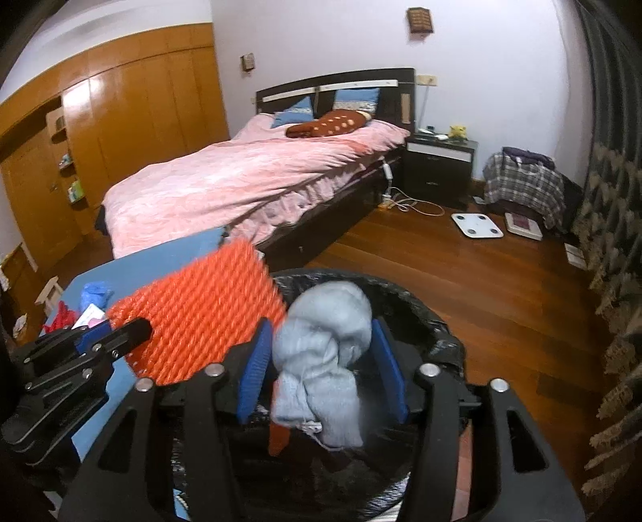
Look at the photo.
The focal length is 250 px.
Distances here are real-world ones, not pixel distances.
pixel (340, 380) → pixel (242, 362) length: 4.4 cm
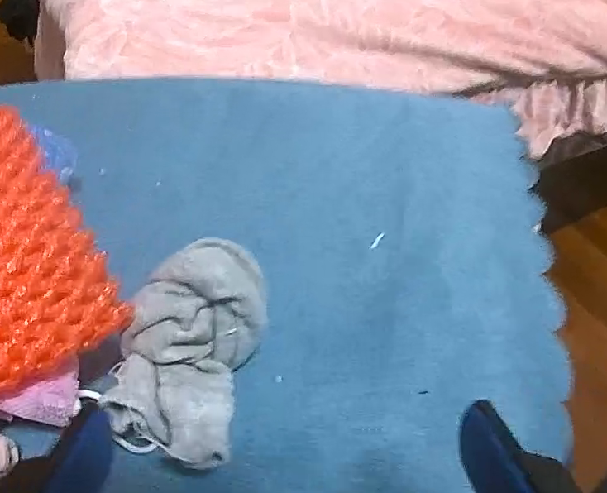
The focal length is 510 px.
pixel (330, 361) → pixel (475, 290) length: 7.7 cm
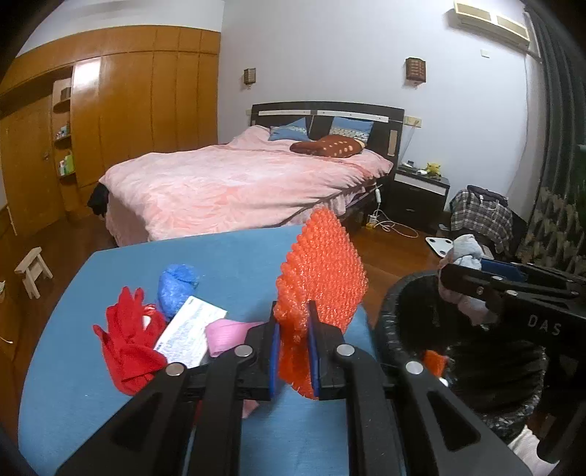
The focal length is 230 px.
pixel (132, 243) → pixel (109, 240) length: 107.3 cm
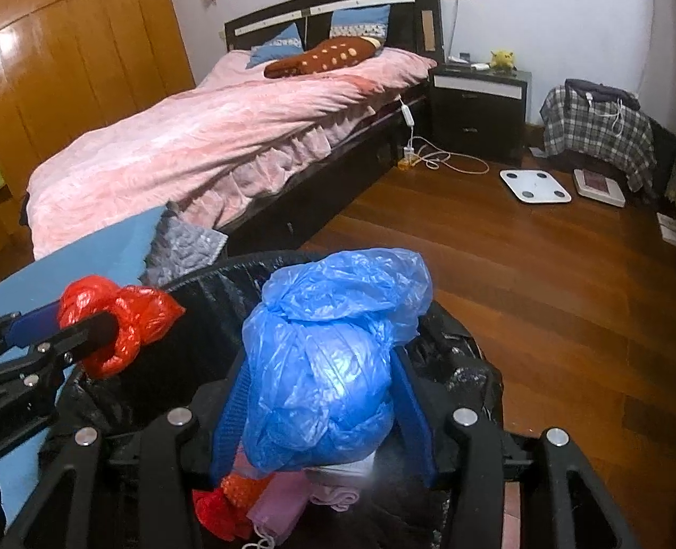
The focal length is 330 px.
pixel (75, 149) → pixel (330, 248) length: 154.5 cm
